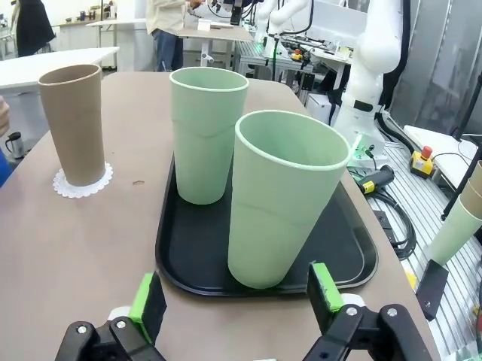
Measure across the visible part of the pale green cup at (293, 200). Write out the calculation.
Actual span ≈ 7.2 cm
Edges: (232, 197), (327, 203)
Apparent span = √((327 − 232)² + (203 − 197)²) = 95 px
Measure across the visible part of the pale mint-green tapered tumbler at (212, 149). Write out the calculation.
Actual span ≈ 16.9 cm
Edges: (208, 68), (215, 201)
Apparent span = √((215 − 208)² + (201 − 68)²) = 133 px
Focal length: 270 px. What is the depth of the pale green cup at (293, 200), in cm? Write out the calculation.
Distance = focal length × actual span ÷ apparent span = 270 × 7.2 ÷ 95 = 20.5 cm
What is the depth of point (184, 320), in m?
0.229
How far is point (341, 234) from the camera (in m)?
0.342
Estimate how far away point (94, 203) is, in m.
0.327
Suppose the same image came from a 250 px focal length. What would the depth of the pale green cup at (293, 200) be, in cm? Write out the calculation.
Distance = focal length × actual span ÷ apparent span = 250 × 7.2 ÷ 95 = 18.9 cm
